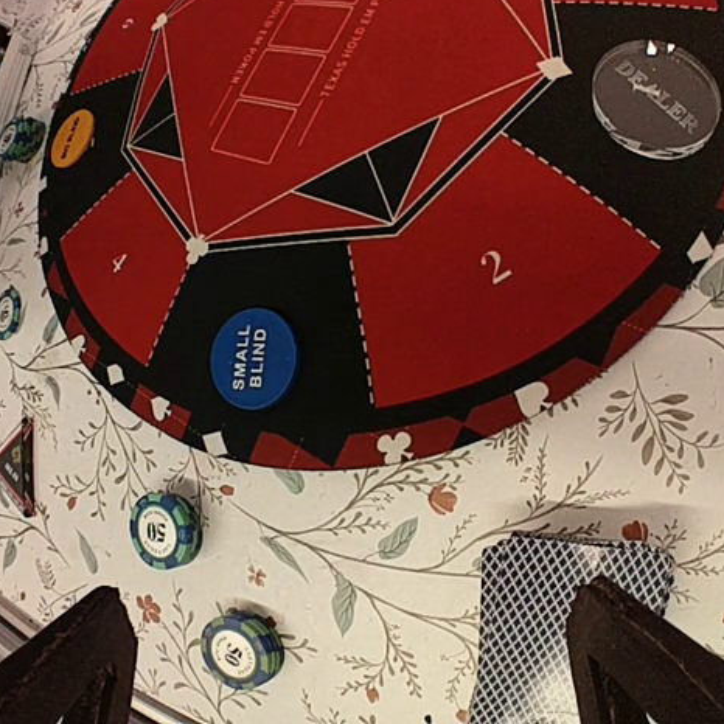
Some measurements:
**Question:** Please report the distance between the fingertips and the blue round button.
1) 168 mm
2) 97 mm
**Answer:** 1) 168 mm

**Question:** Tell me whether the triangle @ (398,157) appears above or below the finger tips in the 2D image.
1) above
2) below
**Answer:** 1) above

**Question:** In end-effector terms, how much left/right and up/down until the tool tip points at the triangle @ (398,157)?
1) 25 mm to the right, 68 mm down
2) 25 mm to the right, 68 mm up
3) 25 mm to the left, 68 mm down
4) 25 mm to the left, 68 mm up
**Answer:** 2) 25 mm to the right, 68 mm up

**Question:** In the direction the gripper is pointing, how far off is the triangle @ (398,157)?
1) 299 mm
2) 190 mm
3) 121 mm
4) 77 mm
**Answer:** 2) 190 mm

